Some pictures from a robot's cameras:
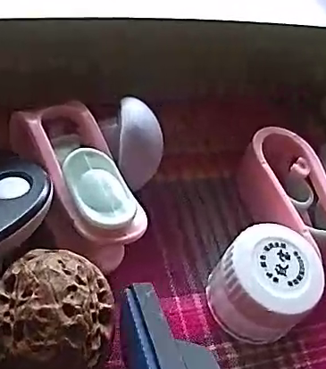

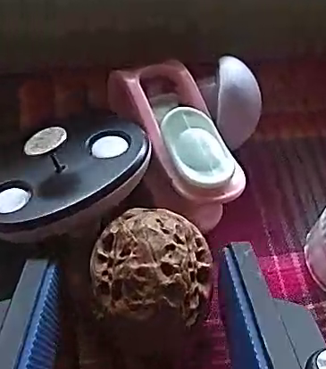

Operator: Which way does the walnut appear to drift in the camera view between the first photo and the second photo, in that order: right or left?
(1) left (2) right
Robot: 2
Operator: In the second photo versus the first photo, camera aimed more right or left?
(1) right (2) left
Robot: 2
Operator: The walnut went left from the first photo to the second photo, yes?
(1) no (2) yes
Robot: 1
